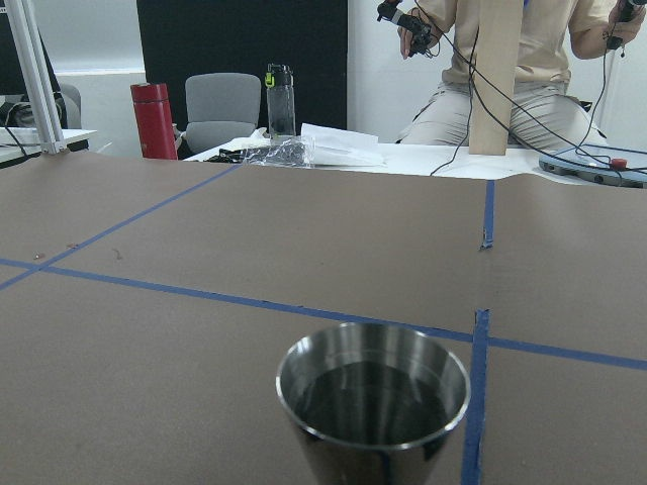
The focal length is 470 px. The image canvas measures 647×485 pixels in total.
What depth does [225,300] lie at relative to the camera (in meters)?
0.384

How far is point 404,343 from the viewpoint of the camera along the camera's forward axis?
13.3 centimetres

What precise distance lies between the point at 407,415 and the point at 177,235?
42.5cm

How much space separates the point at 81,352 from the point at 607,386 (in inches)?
13.38

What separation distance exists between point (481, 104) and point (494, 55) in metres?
0.117

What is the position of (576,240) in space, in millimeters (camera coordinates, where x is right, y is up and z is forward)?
(252, 4, 468)

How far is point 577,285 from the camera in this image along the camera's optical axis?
1.275 ft

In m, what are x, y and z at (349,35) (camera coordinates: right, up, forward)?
(0.131, 1.089, 2.444)

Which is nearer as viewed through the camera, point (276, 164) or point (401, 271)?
point (401, 271)

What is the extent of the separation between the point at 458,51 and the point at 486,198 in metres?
1.183

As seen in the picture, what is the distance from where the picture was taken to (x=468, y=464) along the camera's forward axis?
23.1 cm

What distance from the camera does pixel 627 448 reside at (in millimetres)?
237

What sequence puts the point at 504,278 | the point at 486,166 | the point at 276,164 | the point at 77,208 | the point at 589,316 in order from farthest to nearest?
the point at 486,166
the point at 276,164
the point at 77,208
the point at 504,278
the point at 589,316

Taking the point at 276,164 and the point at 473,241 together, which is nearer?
the point at 473,241

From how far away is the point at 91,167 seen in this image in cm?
80.6

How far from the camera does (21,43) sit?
793mm

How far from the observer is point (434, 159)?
1214mm

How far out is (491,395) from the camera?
0.275 meters

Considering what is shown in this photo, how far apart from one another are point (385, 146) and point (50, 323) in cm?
114.1

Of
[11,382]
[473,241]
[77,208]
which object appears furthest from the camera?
[77,208]

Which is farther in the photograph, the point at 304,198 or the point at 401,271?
the point at 304,198

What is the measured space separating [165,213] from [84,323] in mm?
245

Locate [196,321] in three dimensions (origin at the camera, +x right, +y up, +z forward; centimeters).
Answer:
(-9.6, -5.8, 35.6)
